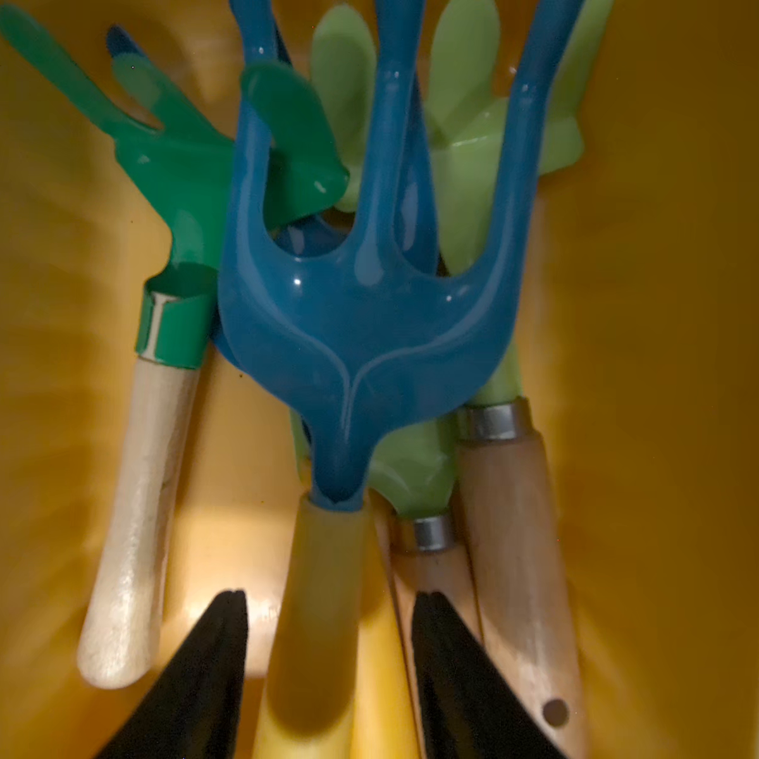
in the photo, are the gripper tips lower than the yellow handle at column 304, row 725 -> no
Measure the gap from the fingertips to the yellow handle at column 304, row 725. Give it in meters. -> 0.021 m
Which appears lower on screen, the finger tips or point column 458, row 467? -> the finger tips
